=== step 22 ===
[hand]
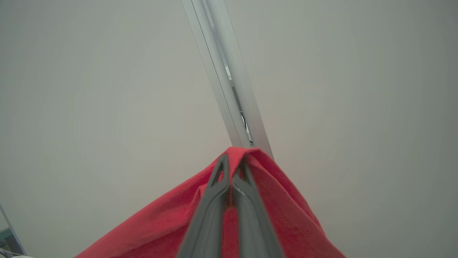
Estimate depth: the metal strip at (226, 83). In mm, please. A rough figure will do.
333
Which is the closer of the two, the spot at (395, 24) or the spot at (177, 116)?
spot at (395, 24)
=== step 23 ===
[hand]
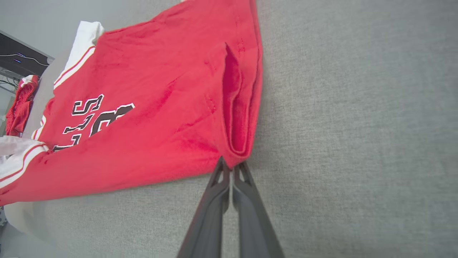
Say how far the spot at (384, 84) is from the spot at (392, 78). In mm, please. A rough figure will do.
5
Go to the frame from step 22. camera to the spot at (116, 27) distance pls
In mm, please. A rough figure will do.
347
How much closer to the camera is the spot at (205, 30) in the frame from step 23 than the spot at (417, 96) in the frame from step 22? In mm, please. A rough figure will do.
76
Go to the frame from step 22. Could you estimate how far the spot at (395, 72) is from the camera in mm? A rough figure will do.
254
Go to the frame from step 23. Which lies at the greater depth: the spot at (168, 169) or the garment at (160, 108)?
garment at (160, 108)
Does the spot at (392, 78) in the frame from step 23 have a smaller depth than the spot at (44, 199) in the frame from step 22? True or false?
true
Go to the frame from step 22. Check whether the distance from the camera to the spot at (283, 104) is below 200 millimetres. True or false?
false
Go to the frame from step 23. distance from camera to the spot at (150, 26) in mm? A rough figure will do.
214
